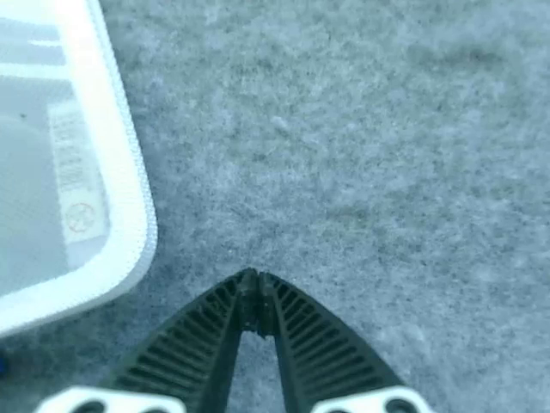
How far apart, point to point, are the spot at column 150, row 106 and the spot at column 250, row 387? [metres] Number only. 0.110
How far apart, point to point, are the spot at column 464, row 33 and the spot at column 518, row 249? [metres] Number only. 0.082
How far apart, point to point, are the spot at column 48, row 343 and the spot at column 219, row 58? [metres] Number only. 0.123
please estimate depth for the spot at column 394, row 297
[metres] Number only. 0.134
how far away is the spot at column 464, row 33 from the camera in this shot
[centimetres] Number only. 14.6
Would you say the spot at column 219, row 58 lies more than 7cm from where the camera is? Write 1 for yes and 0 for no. 1
